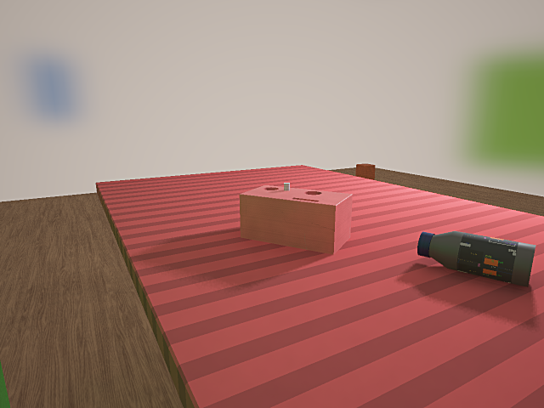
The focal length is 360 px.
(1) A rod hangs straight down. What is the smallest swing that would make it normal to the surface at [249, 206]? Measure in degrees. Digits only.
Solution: 90
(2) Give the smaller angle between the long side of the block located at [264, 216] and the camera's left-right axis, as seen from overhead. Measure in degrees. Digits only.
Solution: 28
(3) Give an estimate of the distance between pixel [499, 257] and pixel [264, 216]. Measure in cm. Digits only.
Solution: 28
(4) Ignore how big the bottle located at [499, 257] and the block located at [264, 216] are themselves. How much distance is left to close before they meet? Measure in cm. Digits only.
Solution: 10
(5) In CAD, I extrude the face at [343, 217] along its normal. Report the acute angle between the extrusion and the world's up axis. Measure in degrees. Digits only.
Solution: 90
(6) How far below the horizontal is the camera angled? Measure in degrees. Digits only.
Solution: 14
